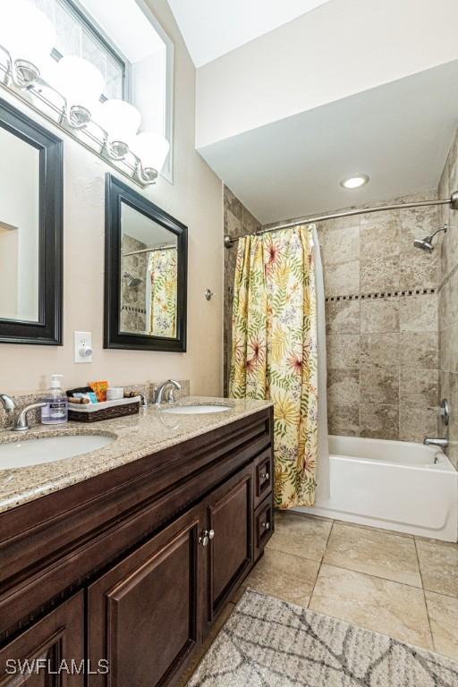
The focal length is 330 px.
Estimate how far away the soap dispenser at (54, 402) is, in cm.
107.1
